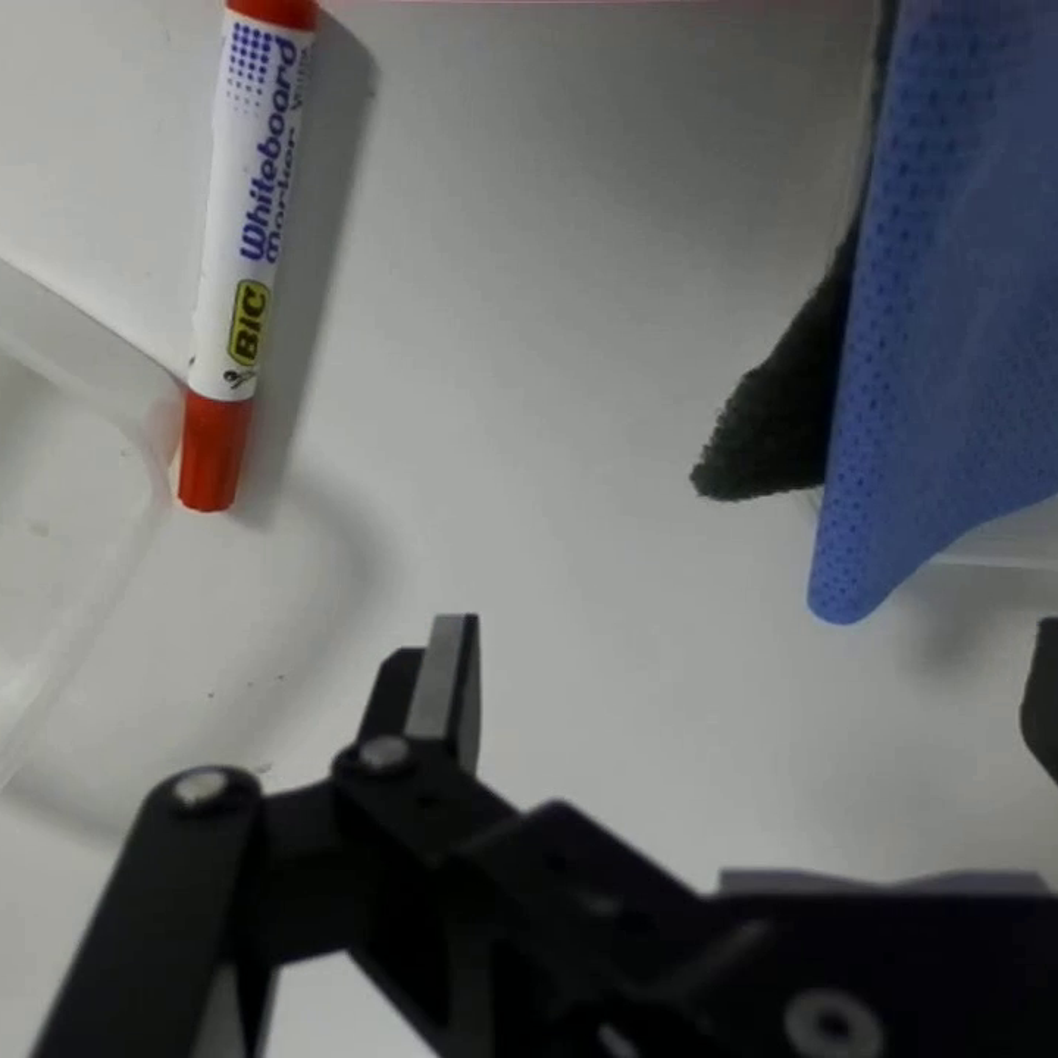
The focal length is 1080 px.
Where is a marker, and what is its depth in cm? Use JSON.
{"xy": [243, 100], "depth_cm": 24.9}
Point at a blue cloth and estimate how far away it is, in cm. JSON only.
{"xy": [1032, 350], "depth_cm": 24.2}
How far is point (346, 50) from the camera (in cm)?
25.3
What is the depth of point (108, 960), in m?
0.087
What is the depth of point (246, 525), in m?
0.315
